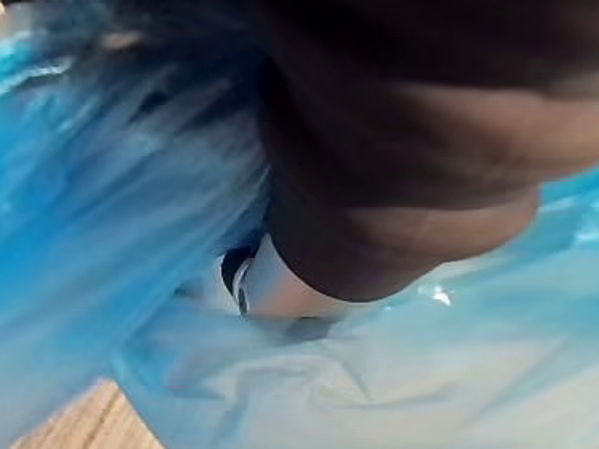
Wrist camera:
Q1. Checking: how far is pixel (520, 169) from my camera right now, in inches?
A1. The camera sees pixel (520, 169) at a depth of 2.5in.

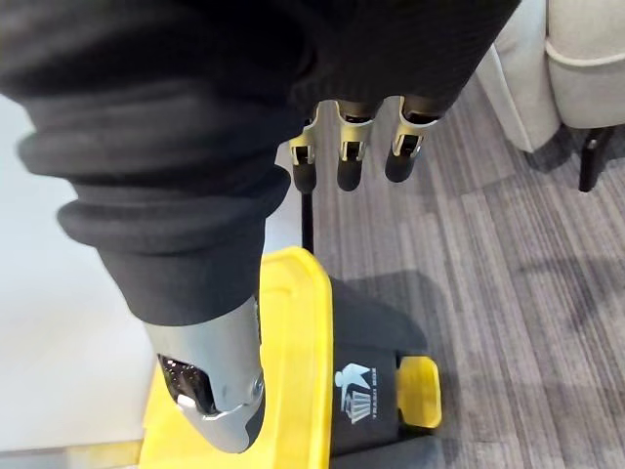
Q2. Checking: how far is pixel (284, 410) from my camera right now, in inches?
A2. The camera sees pixel (284, 410) at a depth of 11.8in.

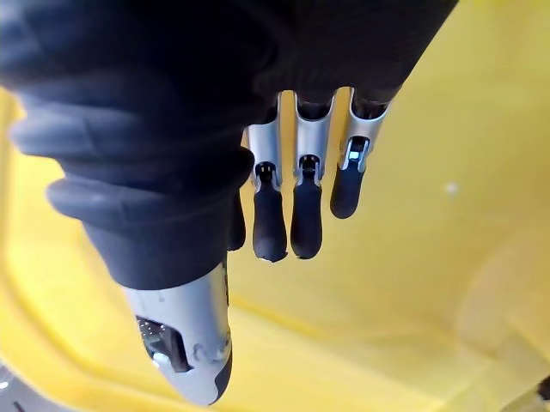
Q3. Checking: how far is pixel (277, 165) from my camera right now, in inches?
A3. The camera sees pixel (277, 165) at a depth of 5.0in.

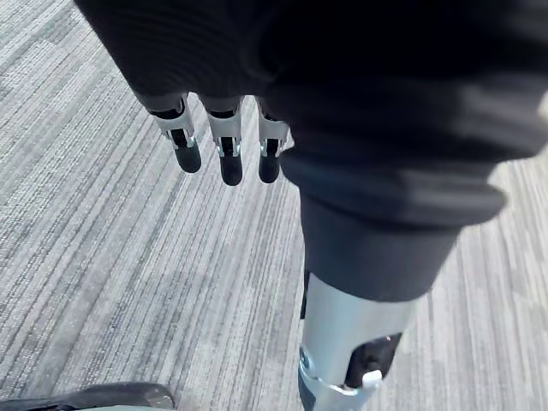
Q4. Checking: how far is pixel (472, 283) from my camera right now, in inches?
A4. The camera sees pixel (472, 283) at a depth of 24.4in.

